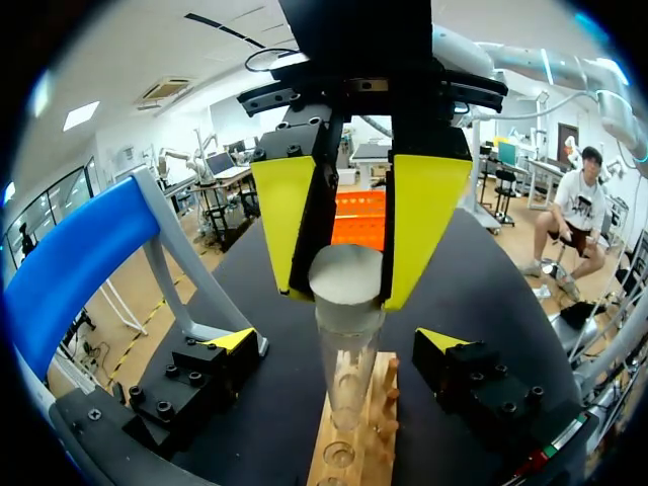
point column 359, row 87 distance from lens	8.1 cm
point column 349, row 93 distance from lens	8.6 cm
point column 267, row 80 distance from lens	363.2 cm
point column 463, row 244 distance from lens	43.9 cm
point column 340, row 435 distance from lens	15.6 cm
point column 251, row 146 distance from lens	488.9 cm
